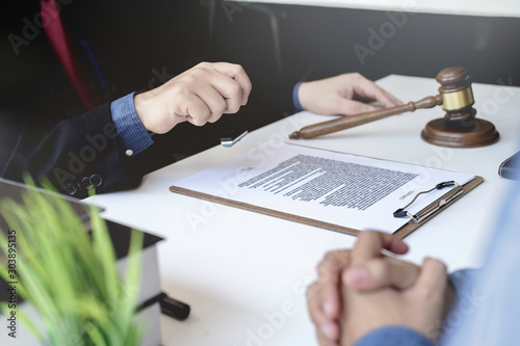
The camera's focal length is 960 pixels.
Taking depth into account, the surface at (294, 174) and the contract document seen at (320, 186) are 5 cm apart.
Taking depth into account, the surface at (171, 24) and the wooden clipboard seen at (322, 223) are 68 cm apart.
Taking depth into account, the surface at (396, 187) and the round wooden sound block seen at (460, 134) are 20 cm apart.
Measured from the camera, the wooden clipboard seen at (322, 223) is 90 cm away.
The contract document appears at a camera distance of 99 cm.
